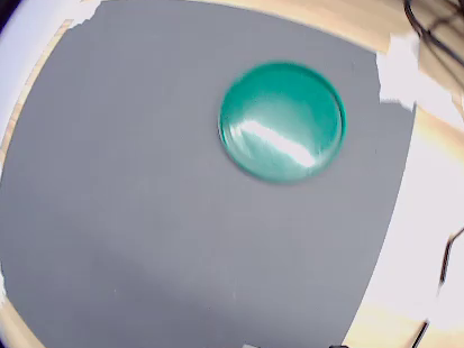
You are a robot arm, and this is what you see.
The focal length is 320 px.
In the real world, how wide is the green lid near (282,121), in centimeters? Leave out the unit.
8.6
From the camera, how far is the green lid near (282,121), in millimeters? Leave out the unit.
214
